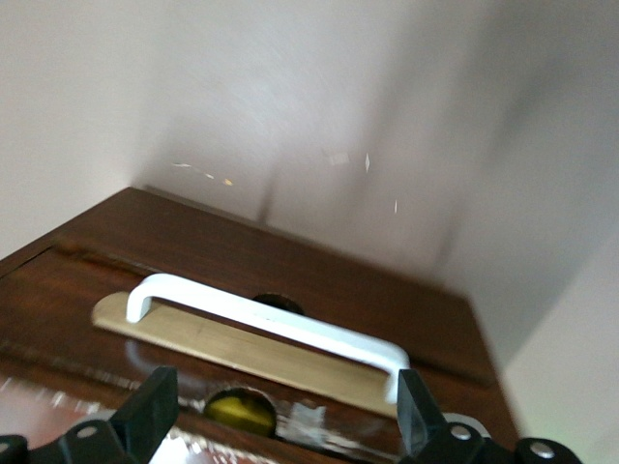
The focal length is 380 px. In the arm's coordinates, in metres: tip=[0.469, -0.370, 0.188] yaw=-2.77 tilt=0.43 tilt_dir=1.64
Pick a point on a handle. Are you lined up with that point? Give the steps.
Handle: at (271, 319)
Spot straight below the gripper: (302, 318)
Error right in the picture ≈ -0.016 m
Error up in the picture ≈ 0.000 m
Picture right, in the arm's axes = (cos(yaw), sin(yaw)) = (cos(-2.77), sin(-2.77)) = (-0.932, -0.363)
Picture up, in the arm's axes = (-sin(yaw), cos(yaw)) = (0.363, -0.932)
Move = error right * picture right + error up * picture up = -0.016 * (-0.932, -0.363) + 0.000 * (0.363, -0.932) = (0.015, 0.006) m
Goal = tip + move = (0.469, -0.370) + (0.015, 0.006) = (0.484, -0.364) m
Length of the move = sqrt(0.015^2 + 0.006^2) = 0.016 m
Lined up (within 0.02 m)? 0.016 < 0.02, so yes
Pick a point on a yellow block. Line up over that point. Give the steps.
Yellow block: at (235, 411)
Spot straight below the gripper: (302, 318)
Error right in the picture ≈ -0.029 m
Error up in the picture ≈ -0.030 m
Picture right, in the arm's axes = (cos(yaw), sin(yaw)) = (cos(-2.77), sin(-2.77)) = (-0.932, -0.363)
Picture up, in the arm's axes = (-sin(yaw), cos(yaw)) = (0.363, -0.932)
Move = error right * picture right + error up * picture up = -0.029 * (-0.932, -0.363) + (-0.030) * (0.363, -0.932) = (0.016, 0.038) m
Goal = tip + move = (0.469, -0.370) + (0.016, 0.038) = (0.485, -0.332) m
Length of the move = sqrt(0.016^2 + 0.038^2) = 0.041 m
Lined up to begin with (within 0.02 m)? 0.041 >= 0.02, so no
